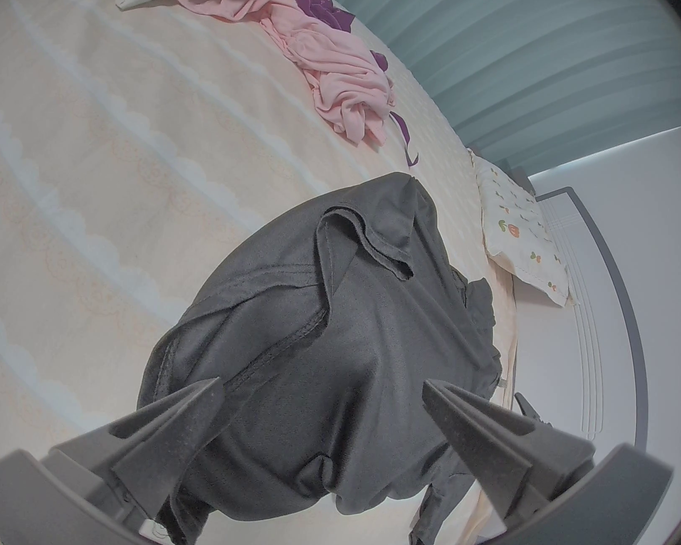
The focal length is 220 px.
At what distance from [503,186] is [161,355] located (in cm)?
112.8

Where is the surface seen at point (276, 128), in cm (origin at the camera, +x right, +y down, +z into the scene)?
(-5.7, -13.4, 17.5)

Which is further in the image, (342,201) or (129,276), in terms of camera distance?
(342,201)

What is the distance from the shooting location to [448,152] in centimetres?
59.7

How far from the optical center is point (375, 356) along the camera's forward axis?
0.186 meters

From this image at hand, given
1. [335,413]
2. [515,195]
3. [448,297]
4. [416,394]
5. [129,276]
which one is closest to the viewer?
[129,276]

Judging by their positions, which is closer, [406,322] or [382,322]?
[382,322]

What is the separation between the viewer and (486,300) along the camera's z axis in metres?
0.366

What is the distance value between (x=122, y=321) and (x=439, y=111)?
115.8cm

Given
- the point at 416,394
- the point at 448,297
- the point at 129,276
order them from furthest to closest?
the point at 448,297
the point at 416,394
the point at 129,276

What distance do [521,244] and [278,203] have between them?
0.731 metres

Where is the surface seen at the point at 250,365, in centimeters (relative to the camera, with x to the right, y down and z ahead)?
(-5.2, 5.5, 11.5)

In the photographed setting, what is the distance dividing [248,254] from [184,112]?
0.418 ft

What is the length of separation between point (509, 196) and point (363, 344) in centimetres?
95.1

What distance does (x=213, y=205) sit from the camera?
12.6 cm

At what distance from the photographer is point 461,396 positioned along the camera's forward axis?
0.235 ft

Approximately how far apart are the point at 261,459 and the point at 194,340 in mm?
86

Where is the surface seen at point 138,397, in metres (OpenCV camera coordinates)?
(-0.102, 0.064, 0.073)

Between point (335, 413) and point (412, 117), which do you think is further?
point (412, 117)

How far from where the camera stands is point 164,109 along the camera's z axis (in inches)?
4.24

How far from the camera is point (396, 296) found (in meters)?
0.223

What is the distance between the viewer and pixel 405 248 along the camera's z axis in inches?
9.68

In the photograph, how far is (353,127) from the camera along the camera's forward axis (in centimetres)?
22.9
